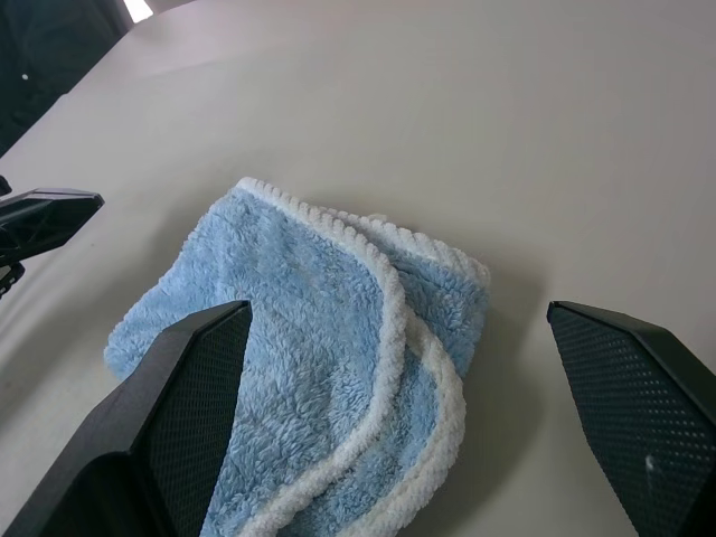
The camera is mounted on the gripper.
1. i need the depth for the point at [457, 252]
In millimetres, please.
145 millimetres
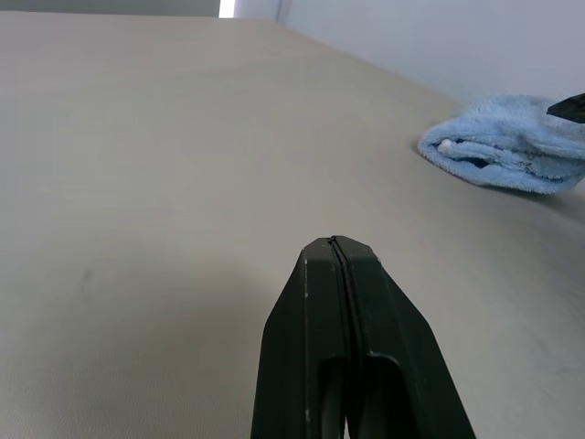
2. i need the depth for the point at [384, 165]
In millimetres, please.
324 millimetres
